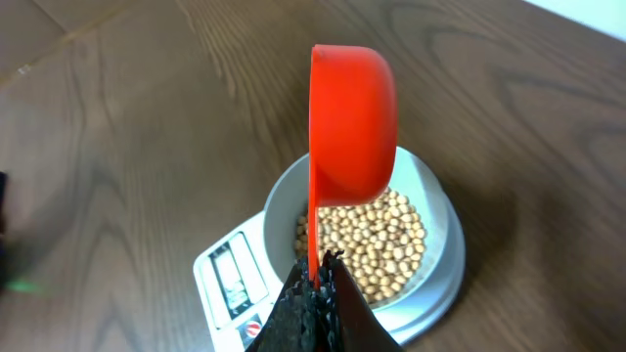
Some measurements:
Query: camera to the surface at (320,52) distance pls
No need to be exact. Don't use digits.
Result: Twelve centimetres.
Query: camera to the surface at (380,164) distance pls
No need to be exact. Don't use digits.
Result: Eleven centimetres.
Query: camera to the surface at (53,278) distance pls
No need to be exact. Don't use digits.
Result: Thirty-seven centimetres.
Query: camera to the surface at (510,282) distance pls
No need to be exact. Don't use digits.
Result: Twenty-three centimetres.
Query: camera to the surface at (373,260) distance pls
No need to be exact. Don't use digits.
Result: Twenty-two centimetres.
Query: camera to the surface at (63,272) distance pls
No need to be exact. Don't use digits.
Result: Thirty-seven centimetres.
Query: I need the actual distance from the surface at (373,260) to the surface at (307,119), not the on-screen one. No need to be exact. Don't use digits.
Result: Twenty-one centimetres.
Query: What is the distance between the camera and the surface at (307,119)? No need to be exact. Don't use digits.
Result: Thirty-eight centimetres.
